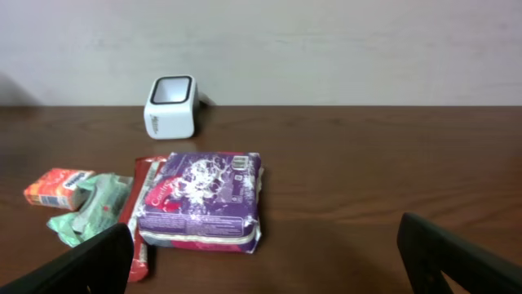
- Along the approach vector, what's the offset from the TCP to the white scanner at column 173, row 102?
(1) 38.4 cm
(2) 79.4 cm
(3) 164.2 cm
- 1
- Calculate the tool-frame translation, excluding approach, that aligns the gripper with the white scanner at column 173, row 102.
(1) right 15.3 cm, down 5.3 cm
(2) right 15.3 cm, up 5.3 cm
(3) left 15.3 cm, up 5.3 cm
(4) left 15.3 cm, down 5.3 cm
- 4
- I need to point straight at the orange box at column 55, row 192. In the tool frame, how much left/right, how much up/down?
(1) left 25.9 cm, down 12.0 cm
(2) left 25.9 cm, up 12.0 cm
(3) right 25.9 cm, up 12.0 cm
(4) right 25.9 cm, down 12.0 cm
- 1
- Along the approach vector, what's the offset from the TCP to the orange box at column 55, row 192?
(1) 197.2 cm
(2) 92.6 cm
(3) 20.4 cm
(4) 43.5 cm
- 3
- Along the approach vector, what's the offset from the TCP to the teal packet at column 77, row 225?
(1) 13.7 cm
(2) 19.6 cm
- 1
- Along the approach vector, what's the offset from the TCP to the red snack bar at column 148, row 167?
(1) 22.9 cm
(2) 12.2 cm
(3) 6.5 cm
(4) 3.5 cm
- 1
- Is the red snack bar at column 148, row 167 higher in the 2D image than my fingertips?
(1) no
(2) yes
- 2
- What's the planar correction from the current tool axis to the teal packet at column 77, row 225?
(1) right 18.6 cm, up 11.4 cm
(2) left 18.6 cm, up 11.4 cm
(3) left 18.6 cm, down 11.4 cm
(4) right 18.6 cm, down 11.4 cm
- 3
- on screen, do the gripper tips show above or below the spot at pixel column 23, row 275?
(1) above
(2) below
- 1
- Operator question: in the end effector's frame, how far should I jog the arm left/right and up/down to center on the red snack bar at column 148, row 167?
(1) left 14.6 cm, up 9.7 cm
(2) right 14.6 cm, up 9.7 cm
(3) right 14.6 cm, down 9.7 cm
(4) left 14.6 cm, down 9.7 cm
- 4
